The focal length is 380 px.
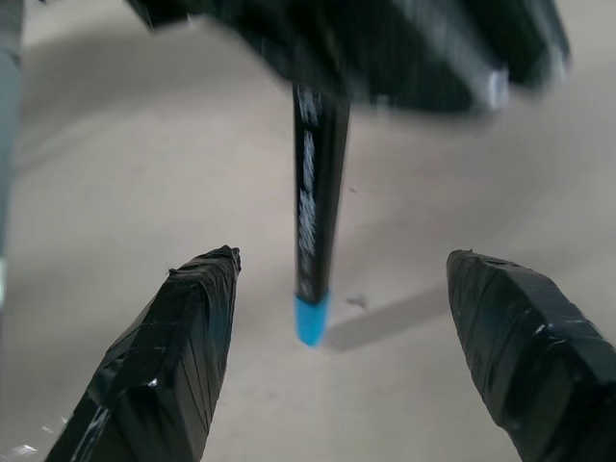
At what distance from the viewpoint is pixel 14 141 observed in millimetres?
254

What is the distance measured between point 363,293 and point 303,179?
3.31 inches

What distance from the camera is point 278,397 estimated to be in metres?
0.150

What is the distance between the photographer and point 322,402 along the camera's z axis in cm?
14.7

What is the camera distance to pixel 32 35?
0.955 feet

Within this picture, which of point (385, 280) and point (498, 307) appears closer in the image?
point (498, 307)

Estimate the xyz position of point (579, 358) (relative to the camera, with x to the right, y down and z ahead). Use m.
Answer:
(0.042, 0.019, 0.057)

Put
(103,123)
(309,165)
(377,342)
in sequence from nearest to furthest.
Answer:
(309,165)
(377,342)
(103,123)

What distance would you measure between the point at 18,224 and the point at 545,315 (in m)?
0.268

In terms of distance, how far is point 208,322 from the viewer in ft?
0.245

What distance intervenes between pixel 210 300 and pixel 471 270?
60mm

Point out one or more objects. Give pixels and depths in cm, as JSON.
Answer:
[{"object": "black pen", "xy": [316, 203], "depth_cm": 9.6}]

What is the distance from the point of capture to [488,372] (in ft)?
0.252

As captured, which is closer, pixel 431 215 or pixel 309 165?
pixel 309 165

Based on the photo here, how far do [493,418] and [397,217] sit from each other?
99mm

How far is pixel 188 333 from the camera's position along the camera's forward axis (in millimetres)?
65

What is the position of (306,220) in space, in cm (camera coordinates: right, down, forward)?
(0.1, -0.3, 10.0)

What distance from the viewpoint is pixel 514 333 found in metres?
0.069
